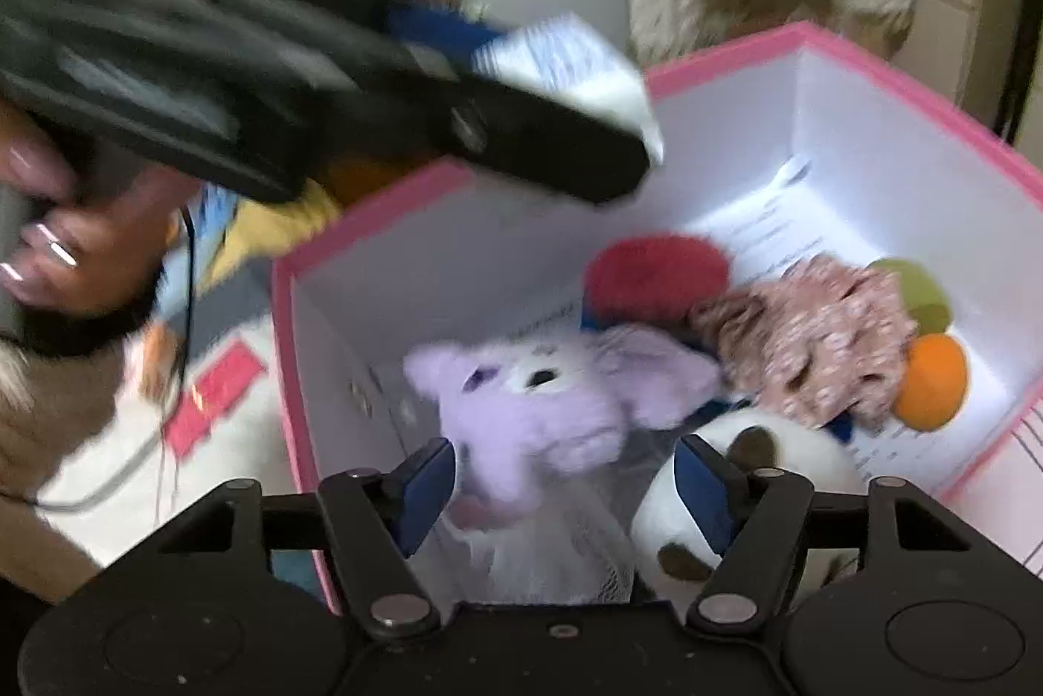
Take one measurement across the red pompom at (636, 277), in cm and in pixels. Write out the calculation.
Real span: about 6.5 cm
Endpoints: (585, 273), (730, 285)
Span in pixels = sqrt((730 - 585)^2 + (285 - 273)^2) = 145 px
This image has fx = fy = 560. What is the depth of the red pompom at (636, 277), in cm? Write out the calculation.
Distance = focal length * real span / span in pixels = 560 * 6.5 / 145 = 25.1 cm
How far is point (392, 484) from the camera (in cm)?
10.6
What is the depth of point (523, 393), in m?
0.15
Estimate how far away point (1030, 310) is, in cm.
17.9
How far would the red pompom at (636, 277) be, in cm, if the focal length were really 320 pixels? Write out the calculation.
Distance = focal length * real span / span in pixels = 320 * 6.5 / 145 = 14.3 cm
